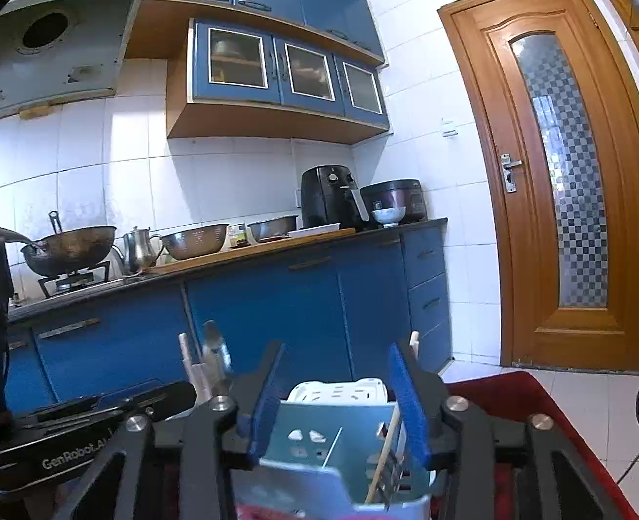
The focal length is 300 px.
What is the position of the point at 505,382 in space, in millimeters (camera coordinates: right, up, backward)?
(276, -182, -355)

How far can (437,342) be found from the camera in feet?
4.486

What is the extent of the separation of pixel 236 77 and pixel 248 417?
1146 mm

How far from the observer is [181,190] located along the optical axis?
109.4 centimetres

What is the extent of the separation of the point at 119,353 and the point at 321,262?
60.9cm

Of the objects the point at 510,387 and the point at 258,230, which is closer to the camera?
the point at 510,387

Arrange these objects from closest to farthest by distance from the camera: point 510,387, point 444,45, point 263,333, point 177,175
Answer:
1. point 510,387
2. point 263,333
3. point 177,175
4. point 444,45

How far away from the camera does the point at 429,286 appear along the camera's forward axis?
132.1cm

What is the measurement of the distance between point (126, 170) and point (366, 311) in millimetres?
1052

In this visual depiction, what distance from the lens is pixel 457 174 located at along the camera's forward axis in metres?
1.315

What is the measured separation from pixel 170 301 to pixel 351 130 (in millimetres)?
1249

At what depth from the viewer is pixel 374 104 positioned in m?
1.446

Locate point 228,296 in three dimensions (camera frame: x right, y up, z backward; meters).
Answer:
(-0.220, -0.087, -0.691)

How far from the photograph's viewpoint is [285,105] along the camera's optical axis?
41.86 inches

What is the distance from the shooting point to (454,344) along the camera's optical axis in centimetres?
148.4

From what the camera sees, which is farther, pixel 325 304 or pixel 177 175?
pixel 177 175

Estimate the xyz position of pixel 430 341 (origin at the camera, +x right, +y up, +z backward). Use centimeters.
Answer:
(52.8, -38.9, -132.2)

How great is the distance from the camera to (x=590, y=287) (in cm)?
90.2

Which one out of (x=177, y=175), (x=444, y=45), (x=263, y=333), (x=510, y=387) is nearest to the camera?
(x=510, y=387)

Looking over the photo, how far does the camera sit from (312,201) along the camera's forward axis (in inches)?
48.76

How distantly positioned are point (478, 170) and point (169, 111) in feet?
4.548

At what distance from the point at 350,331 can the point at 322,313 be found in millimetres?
140
